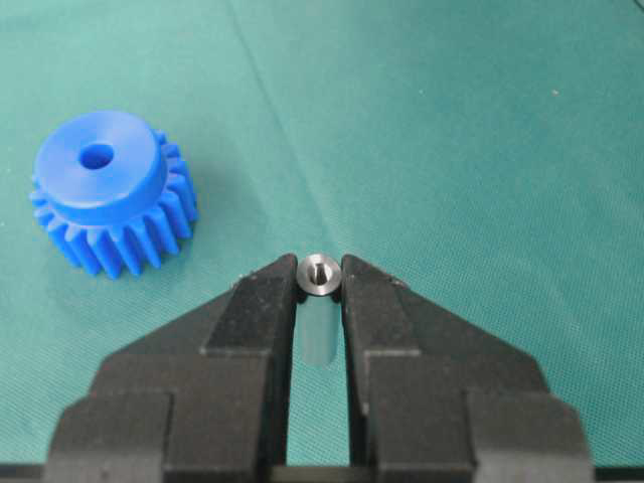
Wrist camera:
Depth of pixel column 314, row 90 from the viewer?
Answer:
337mm
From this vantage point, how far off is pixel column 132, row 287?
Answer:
280mm
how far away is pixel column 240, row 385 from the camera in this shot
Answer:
85mm
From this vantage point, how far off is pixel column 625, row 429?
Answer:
244mm
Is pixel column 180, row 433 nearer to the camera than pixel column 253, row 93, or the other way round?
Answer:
pixel column 180, row 433
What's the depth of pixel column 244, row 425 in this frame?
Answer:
81mm
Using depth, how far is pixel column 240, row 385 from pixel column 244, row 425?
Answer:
6mm
